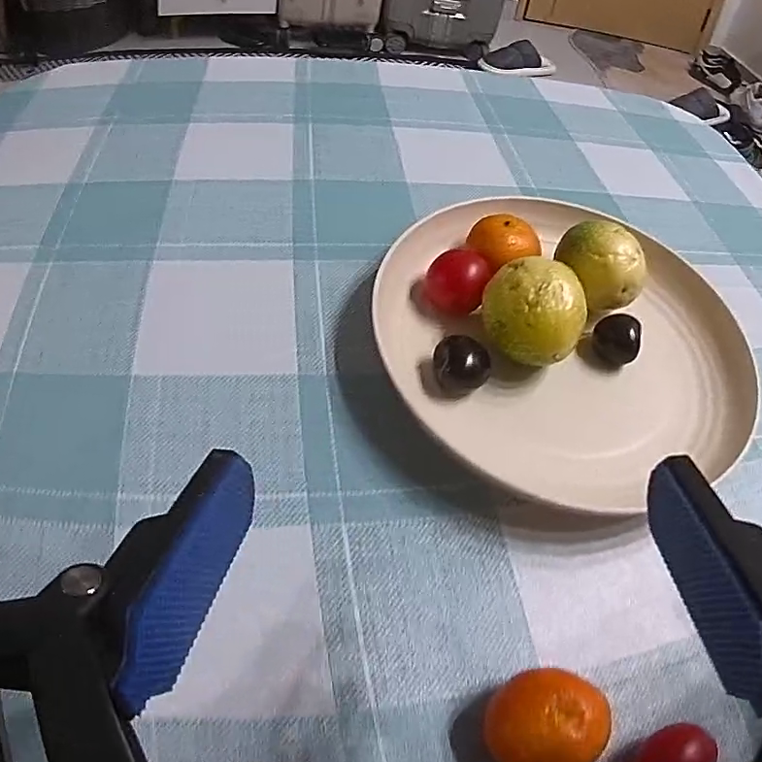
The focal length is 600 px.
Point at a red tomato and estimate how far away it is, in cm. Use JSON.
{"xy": [457, 279], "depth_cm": 28.3}
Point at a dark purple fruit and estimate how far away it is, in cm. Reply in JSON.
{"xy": [463, 361], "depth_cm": 25.4}
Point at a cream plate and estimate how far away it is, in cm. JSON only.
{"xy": [576, 436], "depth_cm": 26.0}
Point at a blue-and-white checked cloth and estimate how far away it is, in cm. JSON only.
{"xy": [128, 279], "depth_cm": 27.6}
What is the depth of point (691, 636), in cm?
19.9
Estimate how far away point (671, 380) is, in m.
0.30
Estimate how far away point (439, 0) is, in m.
1.53
